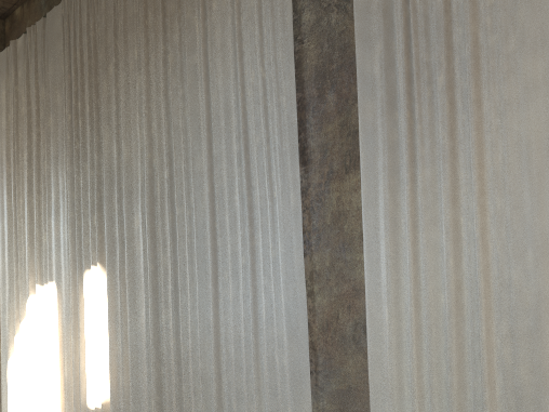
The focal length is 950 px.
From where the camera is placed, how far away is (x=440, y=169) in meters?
9.13

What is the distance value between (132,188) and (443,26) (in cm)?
555

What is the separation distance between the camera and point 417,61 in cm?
948

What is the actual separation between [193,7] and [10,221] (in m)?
5.66

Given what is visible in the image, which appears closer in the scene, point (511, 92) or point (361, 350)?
point (511, 92)

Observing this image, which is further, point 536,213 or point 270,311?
point 270,311

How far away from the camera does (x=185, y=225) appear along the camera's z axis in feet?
40.1

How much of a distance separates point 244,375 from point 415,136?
3.41m

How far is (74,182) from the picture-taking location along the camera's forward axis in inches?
577

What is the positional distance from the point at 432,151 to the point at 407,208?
57 cm

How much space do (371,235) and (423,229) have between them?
72 cm

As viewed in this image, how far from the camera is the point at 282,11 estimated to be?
36.9 ft

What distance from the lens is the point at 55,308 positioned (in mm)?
14617

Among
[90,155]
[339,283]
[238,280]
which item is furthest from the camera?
[90,155]

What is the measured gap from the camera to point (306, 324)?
33.6 ft

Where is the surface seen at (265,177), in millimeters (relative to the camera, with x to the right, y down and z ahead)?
(-102, -304, 11097)

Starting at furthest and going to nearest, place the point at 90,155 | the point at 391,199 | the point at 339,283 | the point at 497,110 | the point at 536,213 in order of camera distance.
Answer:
the point at 90,155 → the point at 339,283 → the point at 391,199 → the point at 497,110 → the point at 536,213

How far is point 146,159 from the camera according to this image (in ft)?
42.6

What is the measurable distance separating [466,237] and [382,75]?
200 centimetres

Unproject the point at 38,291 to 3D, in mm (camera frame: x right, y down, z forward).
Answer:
(-3720, 1343, 15084)

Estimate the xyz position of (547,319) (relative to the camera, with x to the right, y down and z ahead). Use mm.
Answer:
(2285, 935, 7872)

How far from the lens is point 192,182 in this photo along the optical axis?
478 inches

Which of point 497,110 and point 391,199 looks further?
point 391,199
